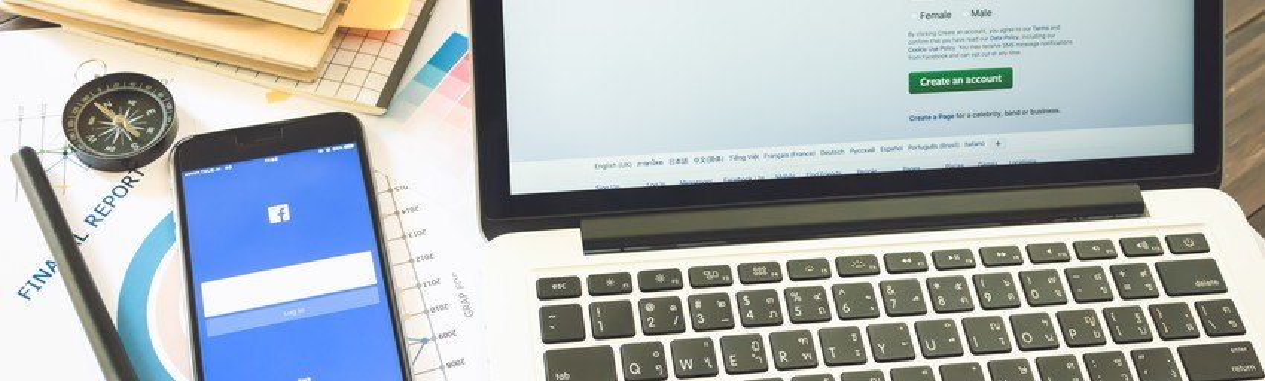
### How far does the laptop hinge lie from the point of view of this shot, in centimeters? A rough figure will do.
59

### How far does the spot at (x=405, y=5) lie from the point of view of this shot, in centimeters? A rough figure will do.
69

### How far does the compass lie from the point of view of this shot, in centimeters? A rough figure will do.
65

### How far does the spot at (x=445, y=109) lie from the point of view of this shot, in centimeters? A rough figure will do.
68

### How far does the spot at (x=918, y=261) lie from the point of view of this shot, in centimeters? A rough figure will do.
58

